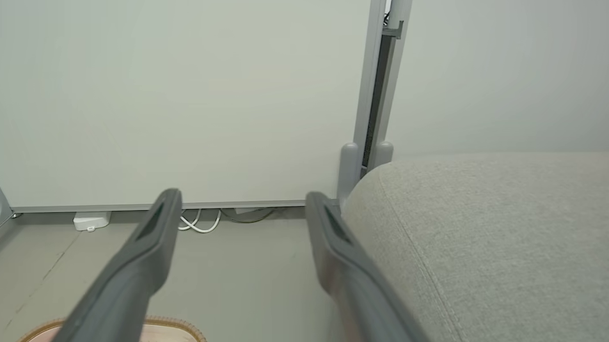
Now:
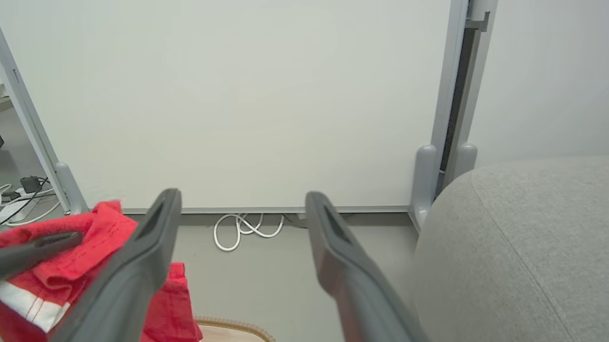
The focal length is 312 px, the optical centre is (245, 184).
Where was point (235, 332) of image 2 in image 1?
[162, 327]
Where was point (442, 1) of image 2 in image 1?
[362, 8]
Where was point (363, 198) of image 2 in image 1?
[295, 193]
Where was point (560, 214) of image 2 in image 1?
[446, 203]
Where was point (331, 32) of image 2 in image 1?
[261, 31]
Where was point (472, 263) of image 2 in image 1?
[374, 248]
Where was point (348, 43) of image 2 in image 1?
[278, 43]
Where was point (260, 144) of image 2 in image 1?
[194, 140]
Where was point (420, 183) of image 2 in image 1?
[344, 178]
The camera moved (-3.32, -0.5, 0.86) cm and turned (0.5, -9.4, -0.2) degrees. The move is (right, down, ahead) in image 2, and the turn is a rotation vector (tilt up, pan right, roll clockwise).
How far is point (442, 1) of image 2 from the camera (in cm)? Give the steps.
Same point in image 1: (362, 8)
Lens distortion: too large to triangulate
Depth by eye ~ 53.8 cm
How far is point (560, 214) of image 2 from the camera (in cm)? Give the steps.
Same point in image 1: (446, 203)
Lens distortion: too large to triangulate
Depth by eye ~ 28.9 cm
